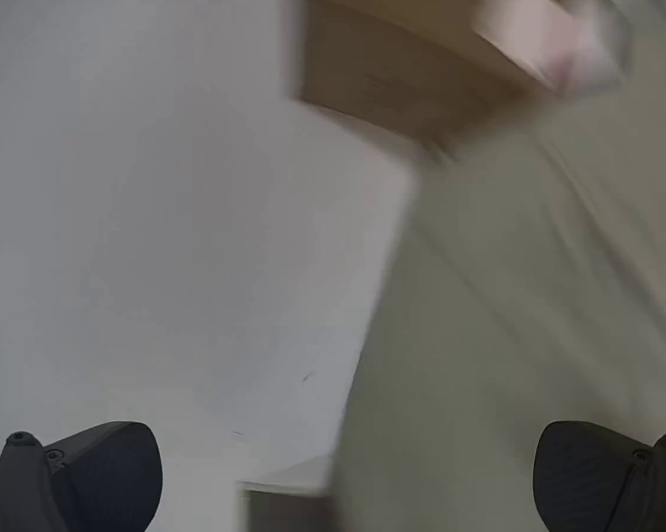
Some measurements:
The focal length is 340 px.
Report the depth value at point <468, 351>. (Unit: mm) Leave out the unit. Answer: 556
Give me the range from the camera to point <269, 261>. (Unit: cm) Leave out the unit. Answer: 109.8
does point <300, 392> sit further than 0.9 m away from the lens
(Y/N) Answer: Y.
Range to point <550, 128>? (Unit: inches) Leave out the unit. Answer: 17.1
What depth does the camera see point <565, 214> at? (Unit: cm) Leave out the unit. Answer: 38.1
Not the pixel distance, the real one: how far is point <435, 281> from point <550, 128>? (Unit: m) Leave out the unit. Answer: 0.426
